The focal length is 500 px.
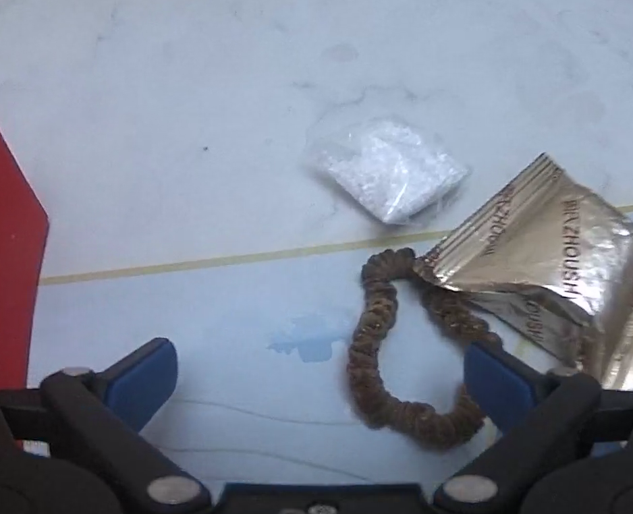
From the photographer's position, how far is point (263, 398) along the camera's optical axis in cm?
17.0

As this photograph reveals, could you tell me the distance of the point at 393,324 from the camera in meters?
0.181

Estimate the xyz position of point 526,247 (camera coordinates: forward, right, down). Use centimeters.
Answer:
(17.7, 7.8, -0.3)

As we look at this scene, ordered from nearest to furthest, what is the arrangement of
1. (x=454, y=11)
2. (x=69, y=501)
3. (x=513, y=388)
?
(x=69, y=501) → (x=513, y=388) → (x=454, y=11)

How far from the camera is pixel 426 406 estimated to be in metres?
0.164

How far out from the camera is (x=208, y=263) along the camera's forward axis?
19.6cm

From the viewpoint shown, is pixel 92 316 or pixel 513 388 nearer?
pixel 513 388

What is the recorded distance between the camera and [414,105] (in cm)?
24.8

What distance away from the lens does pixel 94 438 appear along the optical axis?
72mm

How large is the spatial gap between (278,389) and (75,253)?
0.102 metres

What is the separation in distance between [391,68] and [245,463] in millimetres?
212

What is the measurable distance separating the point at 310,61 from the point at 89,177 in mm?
132

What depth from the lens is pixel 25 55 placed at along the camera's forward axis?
0.861ft

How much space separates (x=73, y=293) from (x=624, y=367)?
21.3cm

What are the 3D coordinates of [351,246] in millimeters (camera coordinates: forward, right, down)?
(203, 14, -4)

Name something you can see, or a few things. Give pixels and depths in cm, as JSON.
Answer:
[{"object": "crumpled gold foil packet", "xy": [557, 280], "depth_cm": 16.4}, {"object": "brown scrunchie", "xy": [369, 342], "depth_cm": 16.9}]

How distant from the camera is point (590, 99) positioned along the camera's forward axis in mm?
263

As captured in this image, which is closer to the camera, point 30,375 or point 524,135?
point 30,375
